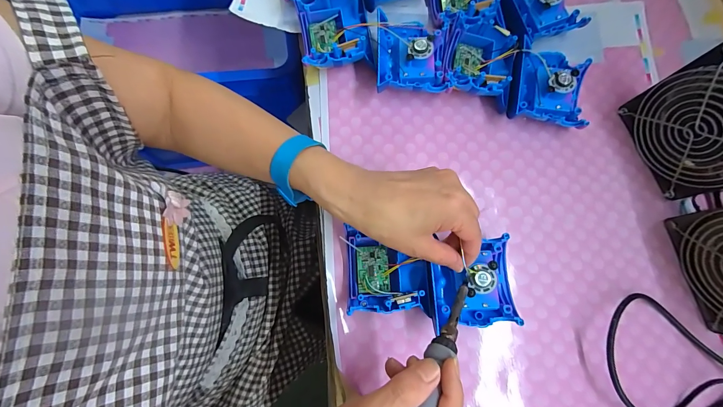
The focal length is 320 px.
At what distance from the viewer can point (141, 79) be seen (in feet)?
0.803

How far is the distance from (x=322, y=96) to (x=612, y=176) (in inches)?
13.35

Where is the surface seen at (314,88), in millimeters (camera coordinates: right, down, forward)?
(-54, -131, 363)

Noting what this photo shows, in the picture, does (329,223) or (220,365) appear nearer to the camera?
(329,223)

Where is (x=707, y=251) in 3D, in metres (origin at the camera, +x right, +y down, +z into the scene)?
(0.337, 0.046, 0.309)

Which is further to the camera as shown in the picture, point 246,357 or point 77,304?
point 246,357

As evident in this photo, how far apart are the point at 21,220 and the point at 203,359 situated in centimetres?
23.9

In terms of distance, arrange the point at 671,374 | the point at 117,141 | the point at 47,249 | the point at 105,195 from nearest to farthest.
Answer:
the point at 47,249
the point at 105,195
the point at 117,141
the point at 671,374

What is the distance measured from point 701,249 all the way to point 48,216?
518 millimetres

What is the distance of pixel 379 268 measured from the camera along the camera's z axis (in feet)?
0.995

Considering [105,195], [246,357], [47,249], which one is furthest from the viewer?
[246,357]

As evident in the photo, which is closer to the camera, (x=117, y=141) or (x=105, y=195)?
(x=105, y=195)

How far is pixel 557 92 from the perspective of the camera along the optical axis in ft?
1.113

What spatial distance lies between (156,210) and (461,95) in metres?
0.326

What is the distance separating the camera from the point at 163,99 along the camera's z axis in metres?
0.258

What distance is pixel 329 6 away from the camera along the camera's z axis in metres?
0.355

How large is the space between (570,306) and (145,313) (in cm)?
37.1

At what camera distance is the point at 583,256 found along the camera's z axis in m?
0.336

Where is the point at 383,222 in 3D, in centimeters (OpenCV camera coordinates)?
(1.7, 1.4, 23.6)

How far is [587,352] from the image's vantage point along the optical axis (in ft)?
1.025

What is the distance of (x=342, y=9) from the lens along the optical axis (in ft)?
1.199

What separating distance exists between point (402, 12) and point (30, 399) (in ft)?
1.496

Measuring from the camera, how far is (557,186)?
0.353 m
